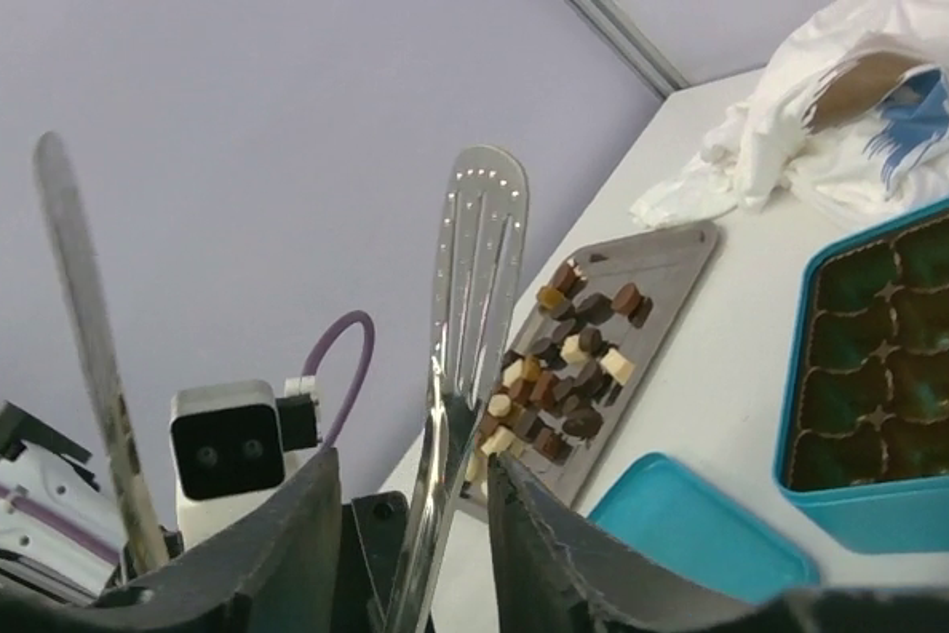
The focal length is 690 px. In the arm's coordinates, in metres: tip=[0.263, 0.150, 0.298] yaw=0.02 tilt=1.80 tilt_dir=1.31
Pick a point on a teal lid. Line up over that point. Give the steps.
Teal lid: pixel (660, 510)
Spot straight below the gripper: below the image
Offset right in the image: about -0.070 m
Offset up in the image: about 0.261 m
Image right, in the arm's axes = (cos(yaw), sin(yaw)) = (cos(0.02), sin(0.02)) = (1.000, 0.020)
Image up, in the arm's axes = (-sin(yaw), cos(yaw)) = (-0.020, 1.000)
Move = offset right * image right + offset up * image up = -0.070 * (1.000, 0.020) + 0.261 * (-0.020, 1.000) = (-0.075, 0.260) m
New position = tip + move = (0.263, 0.150) + (-0.075, 0.260) = (0.188, 0.410) m
Length of the move = sqrt((-0.075)^2 + 0.260^2) = 0.271 m
Lined up before moving (within 0.02 m)? 0.271 >= 0.02, so no
